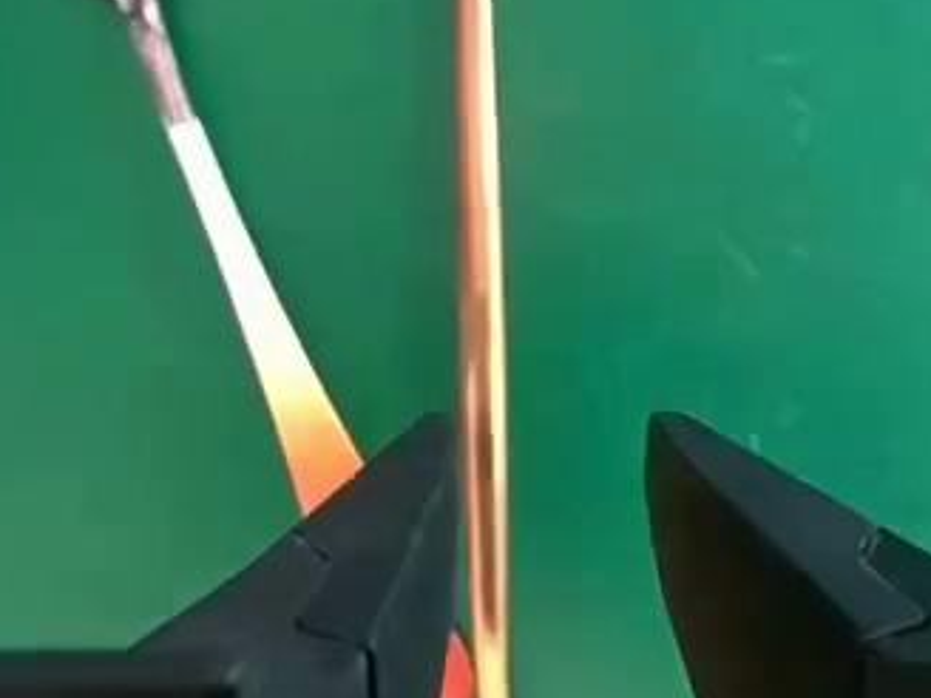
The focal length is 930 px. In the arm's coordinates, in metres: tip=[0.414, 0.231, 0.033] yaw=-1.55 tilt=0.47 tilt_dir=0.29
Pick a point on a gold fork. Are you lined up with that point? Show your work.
Gold fork: at (469, 137)
Where the gripper would land: (582, 451)
Offset right in the image ~ -0.016 m
Offset up in the image ~ 0.045 m
Image right, in the arm's axes = (cos(yaw), sin(yaw)) = (cos(-1.55), sin(-1.55)) = (0.021, -1.000)
Image up, in the arm's axes = (-sin(yaw), cos(yaw)) = (1.000, 0.021)
Move = offset right * image right + offset up * image up = -0.016 * (0.021, -1.000) + 0.045 * (1.000, 0.021) = (0.045, 0.017) m
New position = tip + move = (0.414, 0.231) + (0.045, 0.017) = (0.459, 0.248) m
Length of the move = sqrt(0.045**2 + 0.017**2) = 0.048 m
Lined up (within 0.02 m)? 0.048 >= 0.02, so no
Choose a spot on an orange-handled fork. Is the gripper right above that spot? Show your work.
Orange-handled fork: at (197, 137)
Where the gripper would land: (582, 451)
Offset right in the image ~ -0.056 m
Offset up in the image ~ 0.045 m
Image right, in the arm's axes = (cos(yaw), sin(yaw)) = (cos(-1.55), sin(-1.55)) = (0.021, -1.000)
Image up, in the arm's axes = (-sin(yaw), cos(yaw)) = (1.000, 0.021)
Move = offset right * image right + offset up * image up = -0.056 * (0.021, -1.000) + 0.045 * (1.000, 0.021) = (0.044, 0.057) m
New position = tip + move = (0.414, 0.231) + (0.044, 0.057) = (0.458, 0.288) m
Length of the move = sqrt(0.044**2 + 0.057**2) = 0.072 m
Lined up (within 0.02 m)? 0.072 >= 0.02, so no
